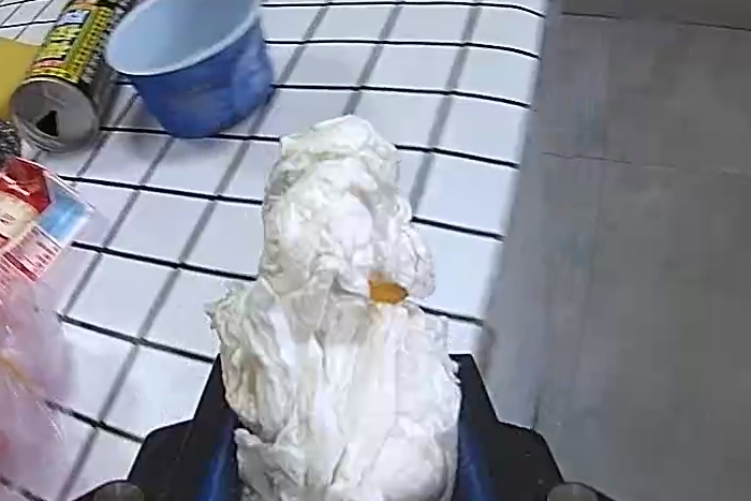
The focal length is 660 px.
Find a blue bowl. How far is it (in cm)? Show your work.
Position in the image: (193, 61)
Opposite edges: (141, 101), (261, 11)
Apparent span = √((261 − 141)² + (101 − 11)²) = 150 px
Actual span ≈ 7.3 cm
Depth = focal length × actual span ÷ apparent span = 660 × 7.3 ÷ 150 = 32.1 cm
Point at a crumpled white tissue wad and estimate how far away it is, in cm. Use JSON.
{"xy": [343, 324], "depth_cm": 8.7}
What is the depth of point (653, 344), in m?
1.078
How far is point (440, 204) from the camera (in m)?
0.270
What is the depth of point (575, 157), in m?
1.400
